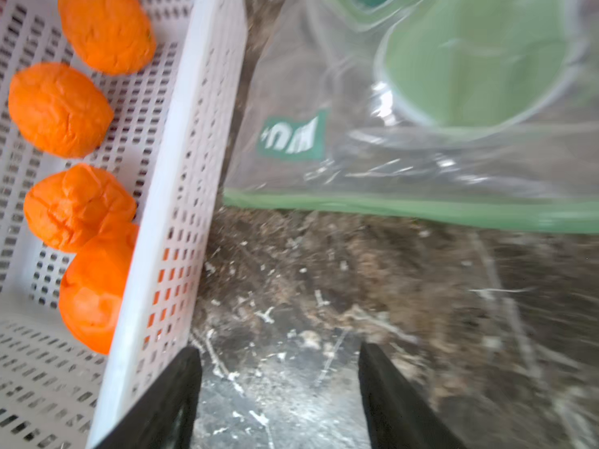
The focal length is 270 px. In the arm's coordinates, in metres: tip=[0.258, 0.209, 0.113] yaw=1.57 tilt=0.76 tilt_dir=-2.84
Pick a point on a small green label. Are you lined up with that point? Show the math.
Small green label: pixel (289, 140)
Going straight down, the gripper lands at: (319, 321)
Error right in the image ≈ -0.008 m
Error up in the image ≈ 0.103 m
Image right, in the arm's axes = (cos(yaw), sin(yaw)) = (cos(1.57), sin(1.57)) = (0.001, 1.000)
Image up, in the arm's axes = (-sin(yaw), cos(yaw)) = (-1.000, 0.001)
Move = error right · image right + error up · image up = -0.008 · (0.001, 1.000) + 0.103 · (-1.000, 0.001) = (-0.103, -0.008) m
Goal = tip + move = (0.258, 0.209) + (-0.103, -0.008) = (0.155, 0.201) m
Distance to move = √((-0.103)² + (-0.008)²) = 0.103 m
Lined up (within 0.02 m)? 0.103 ≥ 0.02, so no
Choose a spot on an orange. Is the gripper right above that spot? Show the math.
Orange: pixel (60, 111)
Going straight down, the gripper lands at: (319, 321)
Error right in the image ≈ -0.199 m
Error up in the image ≈ 0.147 m
Image right, in the arm's axes = (cos(yaw), sin(yaw)) = (cos(1.57), sin(1.57)) = (0.001, 1.000)
Image up, in the arm's axes = (-sin(yaw), cos(yaw)) = (-1.000, 0.001)
Move = error right · image right + error up · image up = -0.199 · (0.001, 1.000) + 0.147 · (-1.000, 0.001) = (-0.147, -0.199) m
Goal = tip + move = (0.258, 0.209) + (-0.147, -0.199) = (0.111, 0.010) m
Distance to move = √((-0.147)² + (-0.199)²) = 0.247 m
Lined up (within 0.02 m)? 0.247 ≥ 0.02, so no
